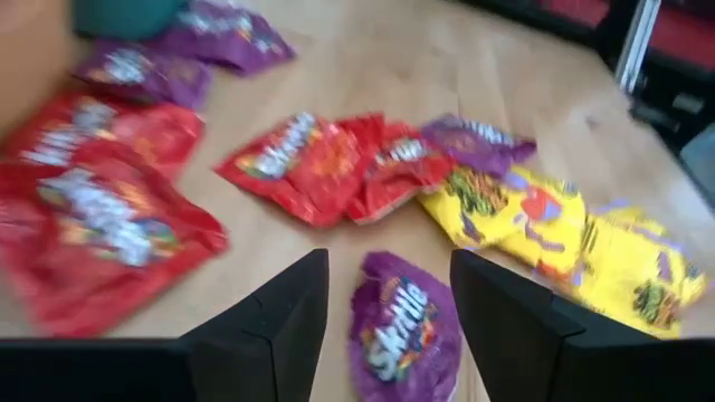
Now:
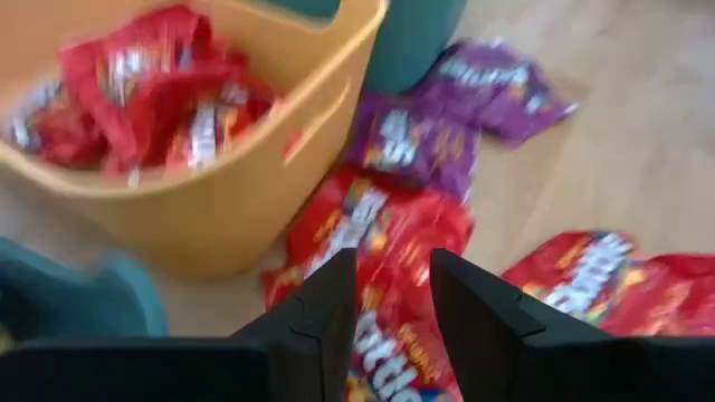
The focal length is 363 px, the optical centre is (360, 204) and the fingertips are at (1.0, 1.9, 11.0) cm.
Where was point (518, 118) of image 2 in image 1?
[249, 54]
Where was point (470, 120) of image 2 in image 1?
[207, 57]
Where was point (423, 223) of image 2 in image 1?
[155, 124]
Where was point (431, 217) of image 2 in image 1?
[163, 120]
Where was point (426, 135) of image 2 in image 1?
[158, 65]
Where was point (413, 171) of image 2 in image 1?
[145, 87]
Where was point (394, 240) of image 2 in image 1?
[123, 136]
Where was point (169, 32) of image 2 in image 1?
out of view
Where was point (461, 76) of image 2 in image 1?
[196, 23]
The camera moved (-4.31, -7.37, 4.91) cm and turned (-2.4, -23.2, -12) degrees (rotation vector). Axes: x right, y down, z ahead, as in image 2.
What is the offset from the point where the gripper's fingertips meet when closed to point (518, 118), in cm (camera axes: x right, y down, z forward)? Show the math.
Match in image 1: (249, 54)
Lens distortion: small
Without the rotation = (249, 54) rotated by (2.4, 23.2, 12) degrees = (433, 35)
Disparity in x = 433 - 518 = -85 px
Pixels from centre = 433 - 360 = 73 px
Depth = (focal length * move right - pixels from centre * move ahead) / disparity = (363 * (-4.31) - 73 * 4.91) / (-85) = (-1564.53 - 358.43) / (-85) = -1922.96 / (-85) = 22.6 cm
Right of the camera = (x - centre x) * depth / focal length = (518 - 360) * 22.6 / 363 = 9.8 cm
Down from the camera = (y - centre y) * depth / focal length = (118 - 204) * 22.6 / 363 = -5.4 cm
From the fingertips = (right, down, depth) - fingertips = (9.8, -5.4, 22.6) - (1.0, 1.9, 11.0) = (8.8, -7.3, 11.6) cm
Is that point where the fingertips would close? no
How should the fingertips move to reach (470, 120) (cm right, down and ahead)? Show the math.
Match in image 1: (207, 57)
Lens distortion: small
Without the rotation = (207, 57) rotated by (2.4, 23.2, 12) degrees = (393, 37)
Disparity in y = 37 - 120 = -83 px
Pixels from centre = 37 - 204 = -167 px
Depth = (focal length * move down - pixels from centre * move ahead) / disparity = (363 * (-7.37) - (-167) * 4.91) / (-83) = (-2675.31 - (-819.97)) / (-83) = -1855.34 / (-83) = 22.4 cm
Right of the camera = (x - centre x) * depth / focal length = (470 - 360) * 22.4 / 363 = 6.8 cm
Down from the camera = (y - centre y) * depth / focal length = (120 - 204) * 22.4 / 363 = -5.2 cm
From the fingertips = (right, down, depth) - fingertips = (6.8, -5.2, 22.4) - (1.0, 1.9, 11.0) = (5.8, -7.1, 11.4) cm
Is that point where the fingertips would close? no
